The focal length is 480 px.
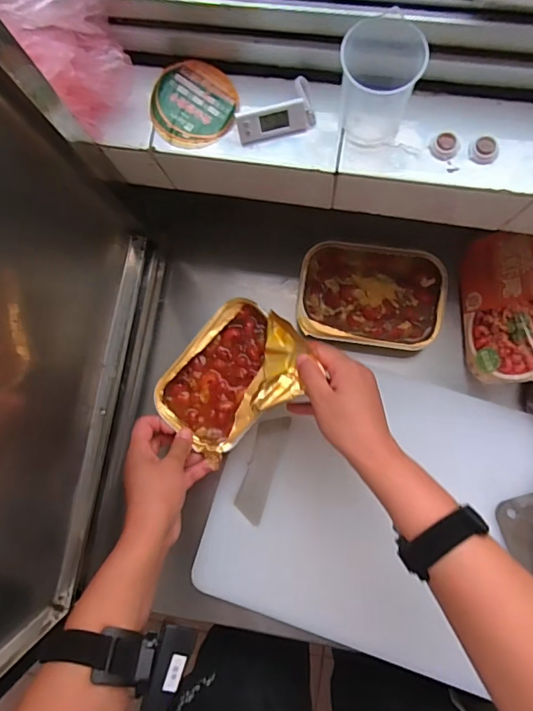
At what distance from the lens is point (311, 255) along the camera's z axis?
21.50 inches

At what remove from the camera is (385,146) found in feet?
1.227

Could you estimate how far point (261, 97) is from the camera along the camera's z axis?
39.1cm

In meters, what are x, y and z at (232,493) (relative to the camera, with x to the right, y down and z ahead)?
(-0.039, 0.157, 0.549)

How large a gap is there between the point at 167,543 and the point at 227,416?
0.147 m

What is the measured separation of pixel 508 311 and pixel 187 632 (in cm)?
43.2

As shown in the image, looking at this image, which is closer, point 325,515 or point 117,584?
point 117,584

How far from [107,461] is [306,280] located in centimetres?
29.8

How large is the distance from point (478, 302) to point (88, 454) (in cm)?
45.3

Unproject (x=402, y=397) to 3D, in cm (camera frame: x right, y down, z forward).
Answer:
(16.1, 5.0, 57.5)

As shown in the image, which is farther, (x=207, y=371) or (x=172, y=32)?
(x=207, y=371)

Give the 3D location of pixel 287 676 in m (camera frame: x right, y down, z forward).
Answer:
(0.023, 0.355, 0.534)

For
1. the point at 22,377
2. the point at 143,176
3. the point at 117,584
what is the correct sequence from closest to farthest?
1. the point at 117,584
2. the point at 143,176
3. the point at 22,377

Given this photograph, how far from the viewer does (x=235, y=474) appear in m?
0.553

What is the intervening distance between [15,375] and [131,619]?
0.275 m

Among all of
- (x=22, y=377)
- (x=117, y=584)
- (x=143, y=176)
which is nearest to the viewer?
(x=117, y=584)

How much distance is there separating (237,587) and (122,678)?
196mm

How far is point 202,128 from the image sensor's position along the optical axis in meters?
0.387

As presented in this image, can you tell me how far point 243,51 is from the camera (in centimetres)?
38.6

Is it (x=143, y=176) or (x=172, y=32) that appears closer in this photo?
(x=172, y=32)

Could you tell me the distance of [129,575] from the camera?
0.388m

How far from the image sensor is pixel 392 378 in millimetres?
578

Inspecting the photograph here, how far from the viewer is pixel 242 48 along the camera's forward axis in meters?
0.384
